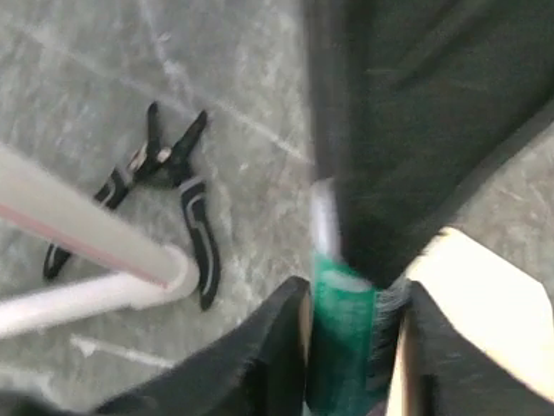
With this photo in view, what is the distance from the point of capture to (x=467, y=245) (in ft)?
1.521

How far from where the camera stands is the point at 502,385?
0.080 m

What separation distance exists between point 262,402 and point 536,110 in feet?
0.203

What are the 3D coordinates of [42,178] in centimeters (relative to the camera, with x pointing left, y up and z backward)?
(9.1, 1.1, -26.2)

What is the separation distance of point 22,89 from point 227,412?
537 mm

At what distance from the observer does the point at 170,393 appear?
3.26 inches

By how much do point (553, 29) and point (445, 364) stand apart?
0.178 ft

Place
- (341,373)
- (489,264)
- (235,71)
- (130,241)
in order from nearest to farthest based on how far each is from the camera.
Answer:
(341,373) → (130,241) → (489,264) → (235,71)

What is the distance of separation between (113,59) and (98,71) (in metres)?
0.016

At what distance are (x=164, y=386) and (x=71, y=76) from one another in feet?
1.678

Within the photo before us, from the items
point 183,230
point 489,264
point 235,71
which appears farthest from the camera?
point 235,71

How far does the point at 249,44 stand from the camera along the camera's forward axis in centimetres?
54.4

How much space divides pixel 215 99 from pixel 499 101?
1.480 ft

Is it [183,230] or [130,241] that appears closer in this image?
[130,241]

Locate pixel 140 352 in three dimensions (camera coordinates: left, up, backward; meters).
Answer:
(0.099, -0.107, -0.477)

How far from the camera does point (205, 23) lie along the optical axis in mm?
555

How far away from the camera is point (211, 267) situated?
48.0 centimetres

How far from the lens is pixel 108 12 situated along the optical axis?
0.569 meters

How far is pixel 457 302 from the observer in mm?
454

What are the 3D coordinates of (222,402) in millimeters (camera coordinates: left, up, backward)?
(6, -24, -78)

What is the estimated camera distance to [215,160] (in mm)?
515

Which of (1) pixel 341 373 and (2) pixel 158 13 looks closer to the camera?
(1) pixel 341 373

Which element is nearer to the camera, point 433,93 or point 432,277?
point 433,93
